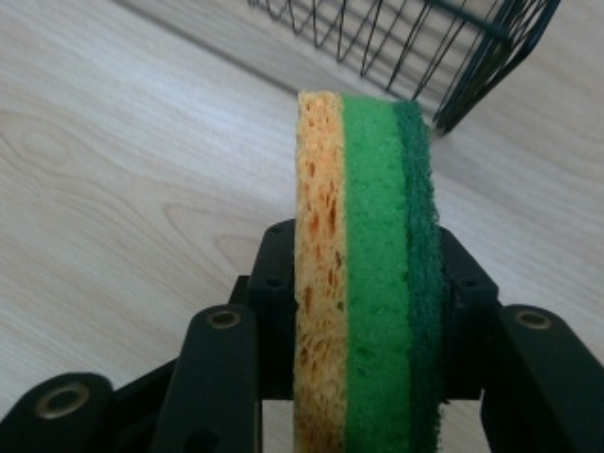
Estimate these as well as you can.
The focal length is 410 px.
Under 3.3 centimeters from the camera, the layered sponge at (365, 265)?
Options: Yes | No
No
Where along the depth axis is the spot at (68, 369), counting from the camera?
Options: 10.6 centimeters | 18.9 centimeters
18.9 centimeters
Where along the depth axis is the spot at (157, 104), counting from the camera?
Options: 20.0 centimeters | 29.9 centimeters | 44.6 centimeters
20.0 centimeters
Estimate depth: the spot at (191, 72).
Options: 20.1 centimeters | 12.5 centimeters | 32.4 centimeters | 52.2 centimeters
20.1 centimeters
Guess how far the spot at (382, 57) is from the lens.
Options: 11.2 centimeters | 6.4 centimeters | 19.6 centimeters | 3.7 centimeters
19.6 centimeters
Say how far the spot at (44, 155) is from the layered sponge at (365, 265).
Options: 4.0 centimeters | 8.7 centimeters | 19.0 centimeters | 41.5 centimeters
19.0 centimeters
